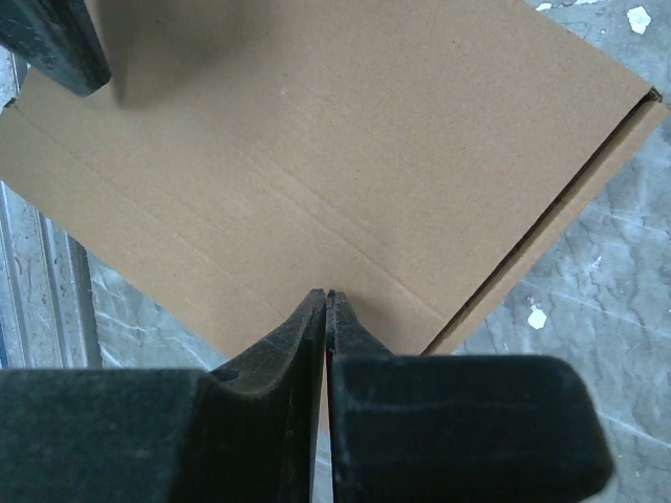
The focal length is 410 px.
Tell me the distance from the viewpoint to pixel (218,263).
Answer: 16.0cm
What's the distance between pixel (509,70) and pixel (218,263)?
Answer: 12.1cm
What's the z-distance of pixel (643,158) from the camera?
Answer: 14.6cm
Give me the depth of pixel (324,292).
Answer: 14.7cm
